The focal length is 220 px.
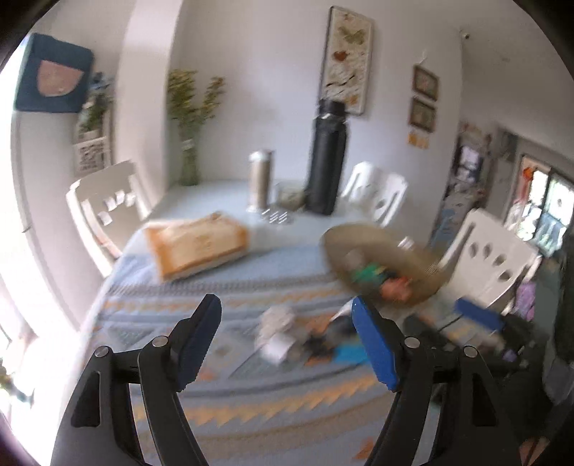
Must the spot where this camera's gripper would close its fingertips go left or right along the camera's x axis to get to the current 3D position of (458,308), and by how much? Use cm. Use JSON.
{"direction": "right", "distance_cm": 16.8}

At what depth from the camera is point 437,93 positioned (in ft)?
3.212

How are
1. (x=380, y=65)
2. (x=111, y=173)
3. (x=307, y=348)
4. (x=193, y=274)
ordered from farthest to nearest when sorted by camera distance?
1. (x=380, y=65)
2. (x=111, y=173)
3. (x=193, y=274)
4. (x=307, y=348)

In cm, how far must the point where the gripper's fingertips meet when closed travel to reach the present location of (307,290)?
27.3

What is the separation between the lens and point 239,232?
0.424 metres

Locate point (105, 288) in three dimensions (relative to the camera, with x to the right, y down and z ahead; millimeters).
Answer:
(-338, 93, 308)

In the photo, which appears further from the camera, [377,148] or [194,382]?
[377,148]

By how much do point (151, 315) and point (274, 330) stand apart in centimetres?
19.7

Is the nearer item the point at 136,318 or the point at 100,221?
the point at 136,318

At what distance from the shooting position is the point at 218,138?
89.6 centimetres

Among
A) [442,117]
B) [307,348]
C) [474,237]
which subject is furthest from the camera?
[442,117]

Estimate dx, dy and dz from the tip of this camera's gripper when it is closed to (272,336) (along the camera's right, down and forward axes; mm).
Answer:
(-16, 101, 159)

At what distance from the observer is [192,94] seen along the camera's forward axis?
747 millimetres

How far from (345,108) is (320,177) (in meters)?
0.241

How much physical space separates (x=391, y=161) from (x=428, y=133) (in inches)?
15.71

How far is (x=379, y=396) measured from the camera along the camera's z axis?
212mm

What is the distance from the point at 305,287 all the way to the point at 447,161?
1638 mm

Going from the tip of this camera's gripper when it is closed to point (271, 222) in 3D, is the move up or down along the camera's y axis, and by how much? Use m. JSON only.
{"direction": "up", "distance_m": 0.086}

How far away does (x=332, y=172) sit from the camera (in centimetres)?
63.9

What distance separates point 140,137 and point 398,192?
104.0 centimetres

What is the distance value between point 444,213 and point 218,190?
1.842 metres

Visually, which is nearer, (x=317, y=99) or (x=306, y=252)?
(x=306, y=252)

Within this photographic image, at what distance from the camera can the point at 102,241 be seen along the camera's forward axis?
1.598 feet

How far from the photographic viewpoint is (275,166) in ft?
3.398

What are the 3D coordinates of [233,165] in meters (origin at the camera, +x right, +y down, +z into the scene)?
(-0.241, -0.349, 0.979)

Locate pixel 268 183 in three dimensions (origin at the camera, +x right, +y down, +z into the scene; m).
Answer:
(-0.049, -0.174, 0.670)

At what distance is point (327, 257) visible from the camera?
36.8 cm
